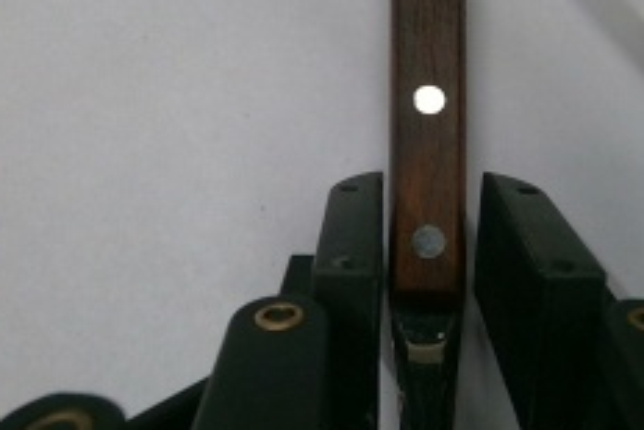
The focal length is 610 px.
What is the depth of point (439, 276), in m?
0.087
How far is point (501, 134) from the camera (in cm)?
12.0
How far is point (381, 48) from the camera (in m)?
0.126
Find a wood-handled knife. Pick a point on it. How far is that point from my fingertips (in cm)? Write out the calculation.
Where the fingertips would meet: pixel (419, 213), depth ≈ 11.2 cm
Wood-handled knife: pixel (428, 54), depth ≈ 9.4 cm
Ahead = object depth - fingertip depth = 9.4 - 11.2 = -1.8 cm
Right of the fingertips ≈ 0.0 cm
Down from the fingertips ≈ -2.6 cm
Distance = √(ahead² + right² + down²) = √((-1.8)² + 0.0² + (-2.6)²) = 3.2 cm
